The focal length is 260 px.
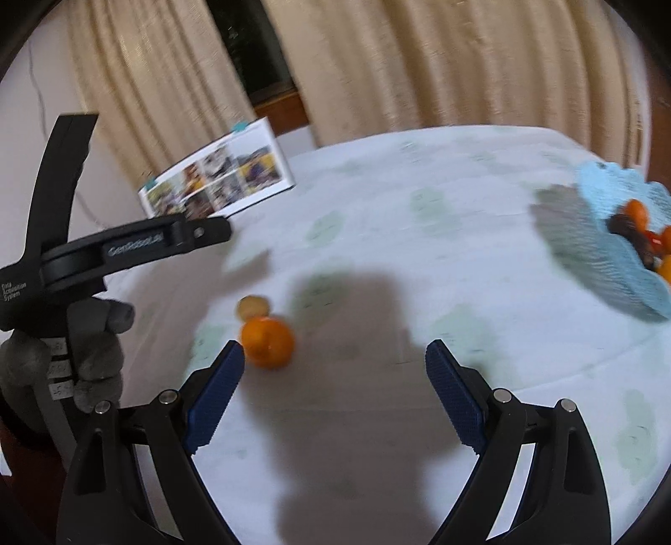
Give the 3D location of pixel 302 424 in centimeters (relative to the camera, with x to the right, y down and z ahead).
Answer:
(-1.9, 9.3, 14.1)

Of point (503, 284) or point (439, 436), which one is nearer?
point (439, 436)

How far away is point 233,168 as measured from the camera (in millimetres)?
411

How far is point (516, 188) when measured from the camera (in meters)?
0.241

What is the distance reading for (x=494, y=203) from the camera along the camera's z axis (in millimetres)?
234

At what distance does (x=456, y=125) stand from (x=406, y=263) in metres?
0.681

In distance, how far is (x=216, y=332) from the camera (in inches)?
8.88

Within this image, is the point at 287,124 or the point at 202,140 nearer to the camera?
the point at 202,140

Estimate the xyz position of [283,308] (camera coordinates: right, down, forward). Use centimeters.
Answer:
(-4.3, 3.0, 22.2)

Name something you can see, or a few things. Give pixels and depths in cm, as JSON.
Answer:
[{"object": "orange", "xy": [267, 342], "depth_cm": 16.2}]

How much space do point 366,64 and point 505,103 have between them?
0.451 meters

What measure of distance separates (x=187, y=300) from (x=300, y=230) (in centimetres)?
16.7

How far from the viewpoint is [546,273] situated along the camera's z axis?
0.153 m

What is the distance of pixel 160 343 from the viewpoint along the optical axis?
9.42 inches

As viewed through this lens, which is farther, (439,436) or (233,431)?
(233,431)

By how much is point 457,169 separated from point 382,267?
0.704 feet

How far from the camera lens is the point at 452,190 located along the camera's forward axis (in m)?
0.275

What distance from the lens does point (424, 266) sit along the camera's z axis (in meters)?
0.204
